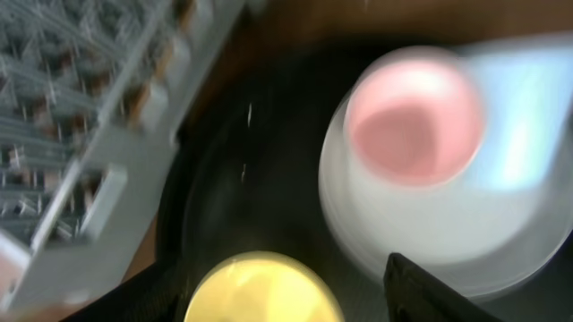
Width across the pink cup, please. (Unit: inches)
4.4
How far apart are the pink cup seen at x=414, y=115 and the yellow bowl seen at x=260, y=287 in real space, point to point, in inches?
7.5
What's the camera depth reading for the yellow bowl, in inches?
8.9
